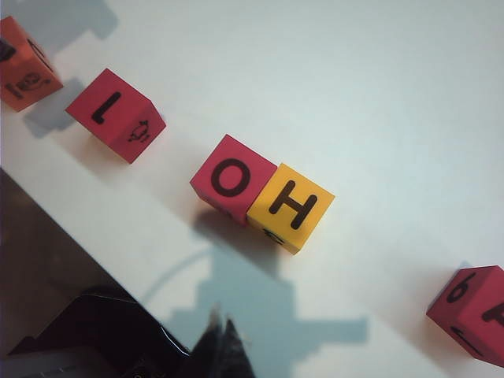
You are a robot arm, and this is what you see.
Question: Is more or less of the orange cube at (30,79) found on the photo's right half than on its left half?
Answer: Less.

Question: Does nudging the orange cube at (30,79) toward the right edge of the picture mean closing in on the yellow block at (291,204) sideways?
Answer: Yes.

Question: If you pan a magnifier downward starting at the photo's top edge, which of the orange cube at (30,79) or the yellow block at (291,204) does it pass over first?
Answer: The orange cube.

